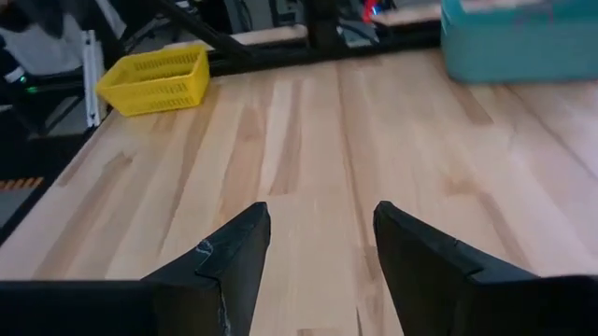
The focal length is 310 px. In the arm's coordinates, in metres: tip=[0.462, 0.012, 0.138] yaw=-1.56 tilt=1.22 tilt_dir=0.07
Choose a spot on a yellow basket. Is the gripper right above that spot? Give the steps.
Yellow basket: pixel (137, 89)
Spot straight below the gripper: below the picture
Error right in the picture ≈ -0.257 m
Error up in the picture ≈ 0.333 m
Picture right, in the arm's axes = (cos(yaw), sin(yaw)) = (cos(-1.56), sin(-1.56)) = (0.011, -1.000)
Picture up, in the arm's axes = (-sin(yaw), cos(yaw)) = (1.000, 0.011)
Move = error right × picture right + error up × picture up = -0.257 × (0.011, -1.000) + 0.333 × (1.000, 0.011) = (0.330, 0.261) m
Goal = tip + move = (0.462, 0.012) + (0.330, 0.261) = (0.792, 0.273) m
Distance to move = √(0.330² + 0.261²) = 0.421 m
Lined up (within 0.02 m)? 0.421 ≥ 0.02, so no
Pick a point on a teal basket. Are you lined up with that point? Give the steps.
Teal basket: pixel (524, 43)
Spot straight below the gripper: below the picture
Error right in the picture ≈ 0.238 m
Error up in the picture ≈ 0.279 m
Picture right, in the arm's axes = (cos(yaw), sin(yaw)) = (cos(-1.56), sin(-1.56)) = (0.011, -1.000)
Picture up, in the arm's axes = (-sin(yaw), cos(yaw)) = (1.000, 0.011)
Move = error right × picture right + error up × picture up = 0.238 × (0.011, -1.000) + 0.279 × (1.000, 0.011) = (0.282, -0.235) m
Goal = tip + move = (0.462, 0.012) + (0.282, -0.235) = (0.744, -0.223) m
Distance to move = √(0.282² + (-0.235)²) = 0.367 m
Lined up (within 0.02 m)? 0.367 ≥ 0.02, so no
